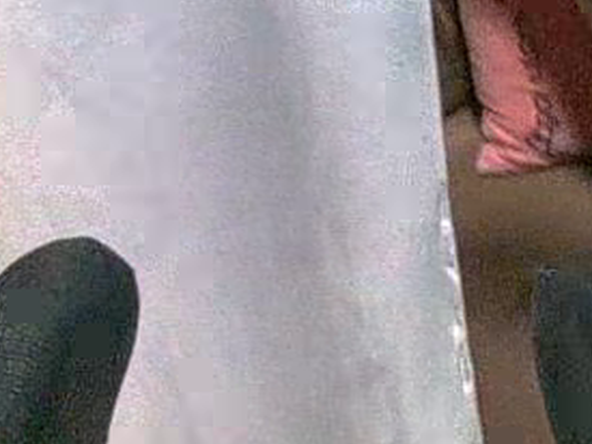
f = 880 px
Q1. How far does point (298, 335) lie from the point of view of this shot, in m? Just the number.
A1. 0.23

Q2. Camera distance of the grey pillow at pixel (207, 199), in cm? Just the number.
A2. 22

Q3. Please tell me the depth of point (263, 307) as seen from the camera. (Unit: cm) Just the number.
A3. 23

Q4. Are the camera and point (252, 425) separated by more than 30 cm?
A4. no

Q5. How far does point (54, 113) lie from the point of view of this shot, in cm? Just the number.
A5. 23

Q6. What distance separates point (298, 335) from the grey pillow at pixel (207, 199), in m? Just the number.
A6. 0.04

